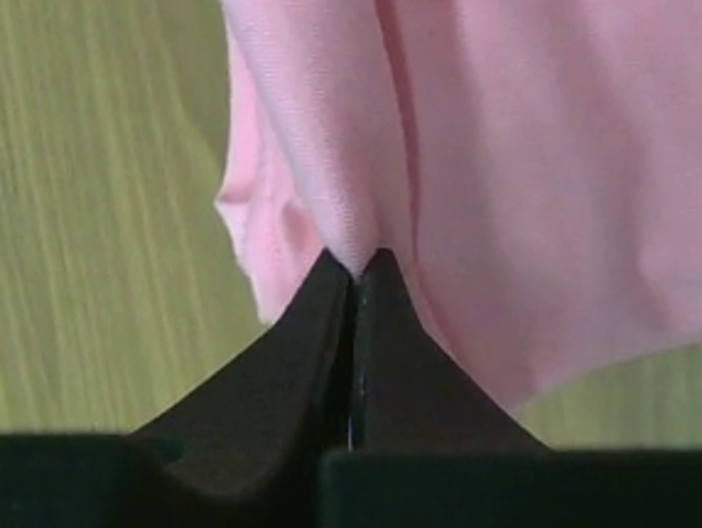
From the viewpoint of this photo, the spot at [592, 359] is 0.19 metres away.
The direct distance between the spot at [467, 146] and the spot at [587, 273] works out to 0.03 metres.
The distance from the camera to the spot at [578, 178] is 0.18 metres.
